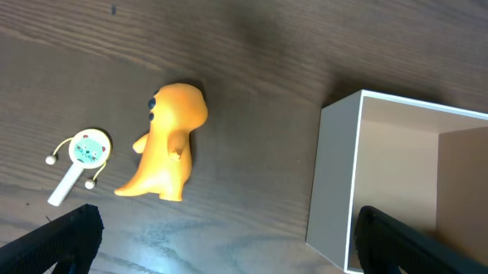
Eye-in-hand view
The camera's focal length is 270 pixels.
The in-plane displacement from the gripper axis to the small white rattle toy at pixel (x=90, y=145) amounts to 6.7 in to the left and 4.0 in down.
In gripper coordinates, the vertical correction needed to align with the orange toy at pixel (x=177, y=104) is 1.6 in down.
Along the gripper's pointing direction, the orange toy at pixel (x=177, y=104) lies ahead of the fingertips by 8.5 in.
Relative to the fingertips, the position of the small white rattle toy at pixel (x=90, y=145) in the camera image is higher.
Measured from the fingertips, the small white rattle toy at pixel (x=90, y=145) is 11.8 in away.
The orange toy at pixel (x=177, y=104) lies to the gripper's left.
